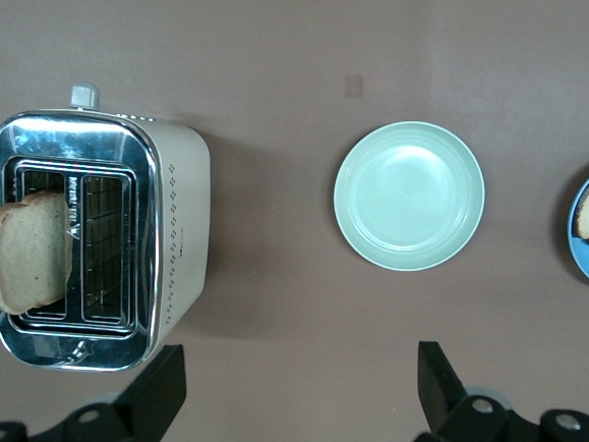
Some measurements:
**Question:** Should a planner that only sees the right half of the picture be able to grasp the toaster?
**Answer:** no

**Question:** From the camera's perspective, should a hand pushing the toaster sideways away from the gripper start on its left or right side?
**Answer:** right

**Question:** Is the claim 'the plate at (x=410, y=192) is not on the left side of the photo' correct?
**Answer:** yes

